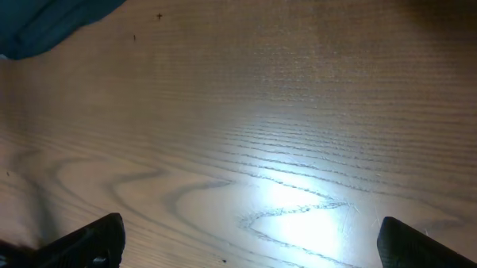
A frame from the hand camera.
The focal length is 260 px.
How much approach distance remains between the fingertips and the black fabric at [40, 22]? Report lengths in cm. 25.6 centimeters
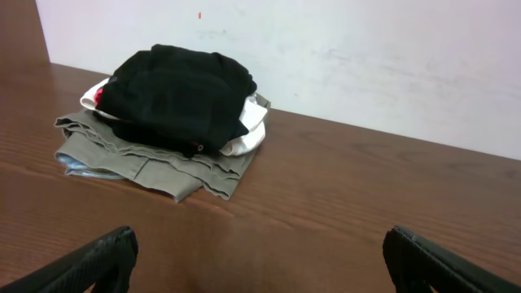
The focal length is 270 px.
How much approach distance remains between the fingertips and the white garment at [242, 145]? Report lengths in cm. 26.8 centimeters
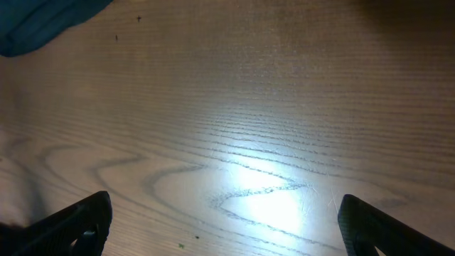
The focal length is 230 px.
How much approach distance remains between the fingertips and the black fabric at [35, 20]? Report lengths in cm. 25.2 centimeters
